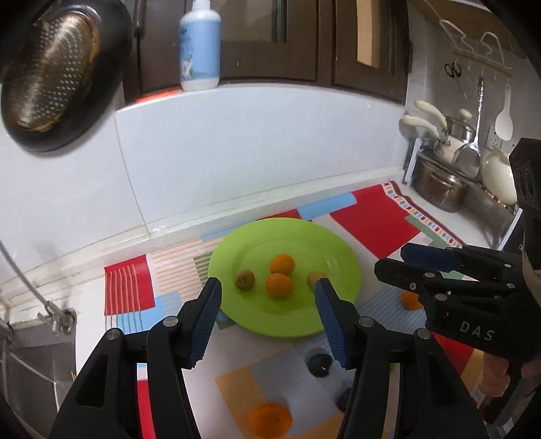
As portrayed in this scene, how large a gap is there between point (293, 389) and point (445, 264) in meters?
0.193

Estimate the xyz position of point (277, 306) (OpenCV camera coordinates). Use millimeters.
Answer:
(12, 99, 255)

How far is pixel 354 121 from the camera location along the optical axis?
368mm

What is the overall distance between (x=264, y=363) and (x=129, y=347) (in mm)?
181

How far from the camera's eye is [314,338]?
22.3cm

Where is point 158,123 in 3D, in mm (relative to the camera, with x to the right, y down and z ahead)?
(-146, -140, 222)

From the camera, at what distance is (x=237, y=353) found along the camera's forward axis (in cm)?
20.8

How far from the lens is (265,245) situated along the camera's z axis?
33.9 centimetres

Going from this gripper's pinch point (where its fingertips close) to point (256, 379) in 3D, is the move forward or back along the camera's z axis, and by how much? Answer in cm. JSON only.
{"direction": "forward", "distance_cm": 5.3}

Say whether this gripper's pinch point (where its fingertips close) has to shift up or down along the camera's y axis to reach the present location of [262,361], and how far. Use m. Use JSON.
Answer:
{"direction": "down", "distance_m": 0.116}

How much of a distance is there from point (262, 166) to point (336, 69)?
294mm

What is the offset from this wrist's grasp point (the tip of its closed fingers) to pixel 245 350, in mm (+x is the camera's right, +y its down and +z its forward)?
(-26, 107, 82)

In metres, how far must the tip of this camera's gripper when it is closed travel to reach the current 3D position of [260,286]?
0.155

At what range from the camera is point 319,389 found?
172 mm

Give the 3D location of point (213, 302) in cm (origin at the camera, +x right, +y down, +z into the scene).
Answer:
(-2.9, 3.9, 10.3)

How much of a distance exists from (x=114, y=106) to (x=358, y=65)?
510 millimetres

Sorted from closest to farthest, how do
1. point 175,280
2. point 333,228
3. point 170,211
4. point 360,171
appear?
1. point 175,280
2. point 170,211
3. point 333,228
4. point 360,171

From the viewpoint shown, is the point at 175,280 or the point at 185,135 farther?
the point at 175,280

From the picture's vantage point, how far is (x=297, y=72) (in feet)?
1.049

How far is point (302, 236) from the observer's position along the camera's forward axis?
350 millimetres

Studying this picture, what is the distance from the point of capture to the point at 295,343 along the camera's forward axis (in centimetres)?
21.9

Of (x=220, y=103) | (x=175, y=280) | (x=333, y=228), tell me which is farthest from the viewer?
(x=333, y=228)

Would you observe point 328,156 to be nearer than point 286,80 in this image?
No

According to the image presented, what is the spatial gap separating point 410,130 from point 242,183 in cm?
54.8

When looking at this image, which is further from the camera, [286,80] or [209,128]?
[286,80]

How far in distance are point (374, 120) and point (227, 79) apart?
0.336 metres

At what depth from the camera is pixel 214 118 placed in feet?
0.838
